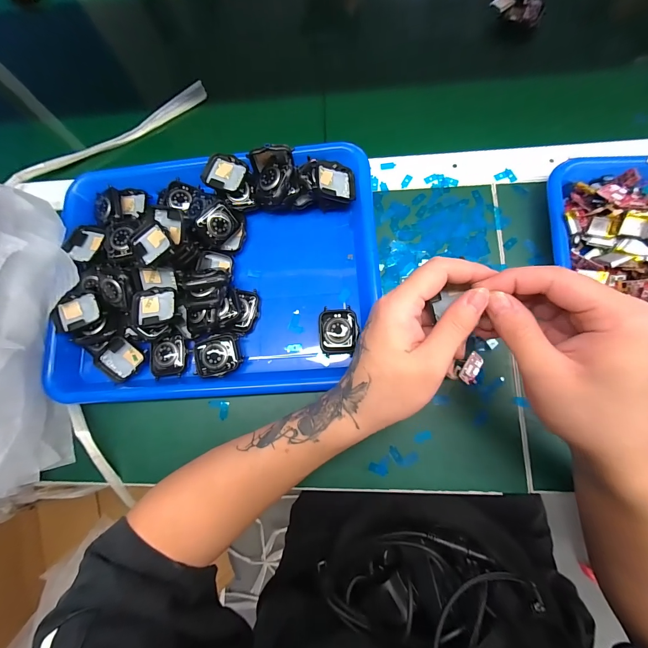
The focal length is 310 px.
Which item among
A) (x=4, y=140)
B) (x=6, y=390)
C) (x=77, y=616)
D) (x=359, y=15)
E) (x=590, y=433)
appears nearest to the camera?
(x=590, y=433)

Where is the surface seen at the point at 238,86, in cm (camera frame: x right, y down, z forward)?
(-46.0, -128.0, 164.6)

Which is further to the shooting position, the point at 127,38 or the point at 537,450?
the point at 127,38

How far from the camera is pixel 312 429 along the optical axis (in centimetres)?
21.4

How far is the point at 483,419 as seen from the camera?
28.9 centimetres

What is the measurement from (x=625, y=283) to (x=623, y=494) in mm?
178

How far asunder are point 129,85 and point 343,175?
204.6 centimetres

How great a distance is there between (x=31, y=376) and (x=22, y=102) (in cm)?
79.5

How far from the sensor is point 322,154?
314 millimetres

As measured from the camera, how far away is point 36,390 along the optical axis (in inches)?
11.58

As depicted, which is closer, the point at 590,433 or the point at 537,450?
the point at 590,433

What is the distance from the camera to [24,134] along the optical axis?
2.420 ft

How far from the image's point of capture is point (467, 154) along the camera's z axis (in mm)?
339

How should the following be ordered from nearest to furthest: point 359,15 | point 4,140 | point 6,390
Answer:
point 6,390 < point 4,140 < point 359,15

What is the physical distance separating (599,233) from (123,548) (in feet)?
1.547

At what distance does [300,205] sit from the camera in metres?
0.321

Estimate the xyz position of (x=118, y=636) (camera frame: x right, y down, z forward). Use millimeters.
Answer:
(-128, 195, 195)

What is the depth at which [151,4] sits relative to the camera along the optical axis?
1.765m

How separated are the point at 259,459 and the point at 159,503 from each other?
3.51 inches

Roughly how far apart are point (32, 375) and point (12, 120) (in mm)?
801

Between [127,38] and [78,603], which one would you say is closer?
[78,603]

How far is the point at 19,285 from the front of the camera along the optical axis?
287 millimetres

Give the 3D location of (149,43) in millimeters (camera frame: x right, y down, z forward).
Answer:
(-977, -1572, 1713)
